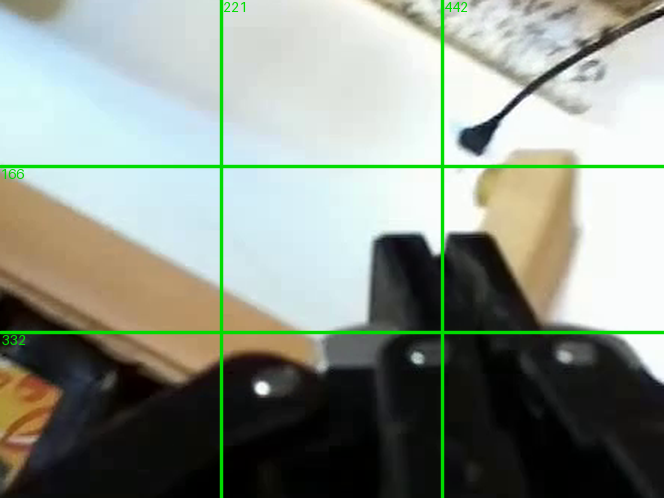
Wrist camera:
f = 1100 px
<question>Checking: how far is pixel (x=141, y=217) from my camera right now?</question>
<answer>83.5 cm</answer>
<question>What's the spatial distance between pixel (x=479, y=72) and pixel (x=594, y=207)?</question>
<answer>15.2 cm</answer>
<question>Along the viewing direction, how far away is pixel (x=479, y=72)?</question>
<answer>95.9 cm</answer>
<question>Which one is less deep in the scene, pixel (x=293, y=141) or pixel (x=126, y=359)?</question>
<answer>Pixel (x=126, y=359)</answer>
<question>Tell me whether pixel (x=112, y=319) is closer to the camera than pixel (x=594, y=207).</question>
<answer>Yes</answer>
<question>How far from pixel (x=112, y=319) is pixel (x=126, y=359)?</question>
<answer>3.7 cm</answer>
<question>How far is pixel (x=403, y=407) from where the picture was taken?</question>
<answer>11.7 cm</answer>
